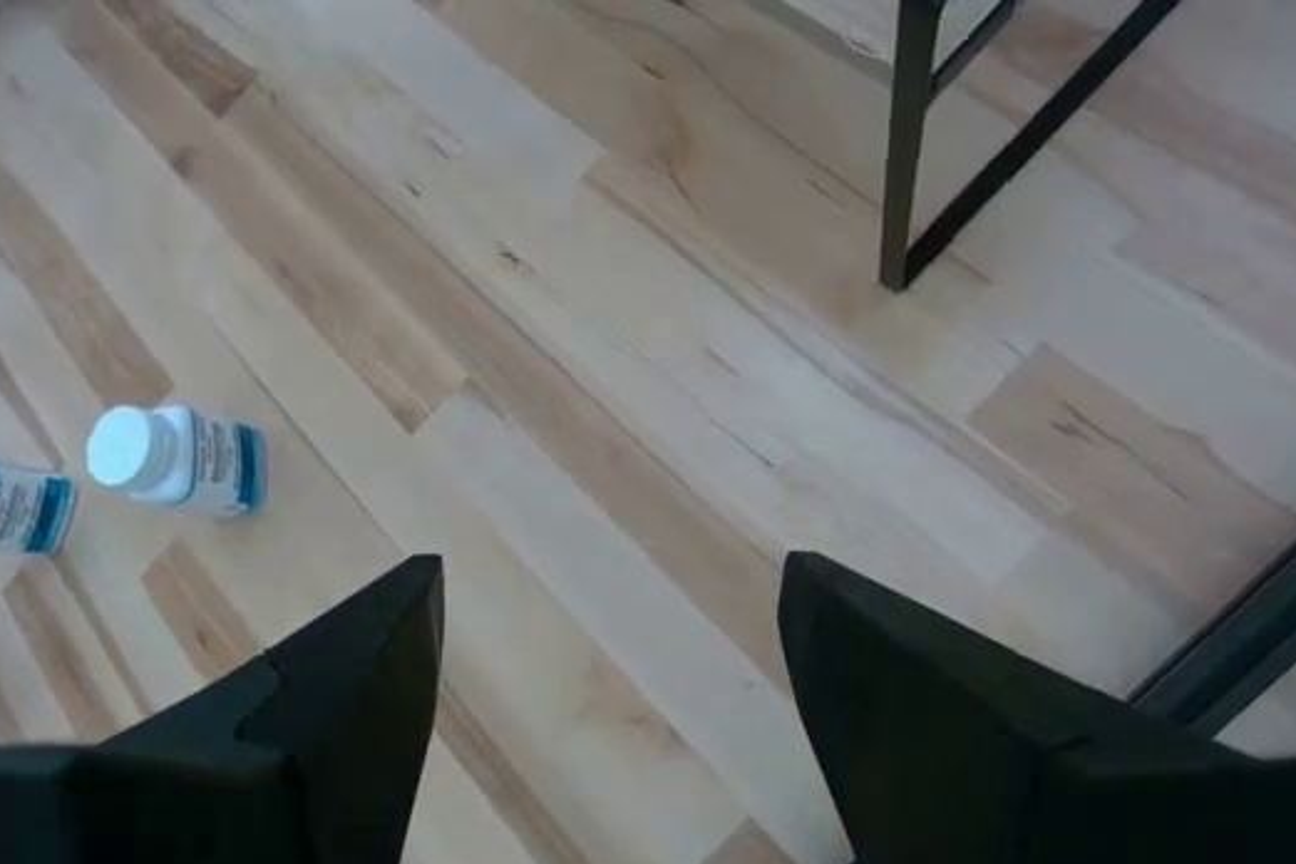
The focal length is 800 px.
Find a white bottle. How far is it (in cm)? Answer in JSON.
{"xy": [180, 458], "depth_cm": 38.8}
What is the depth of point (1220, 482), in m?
0.29
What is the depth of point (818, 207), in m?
0.36
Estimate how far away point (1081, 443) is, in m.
0.31
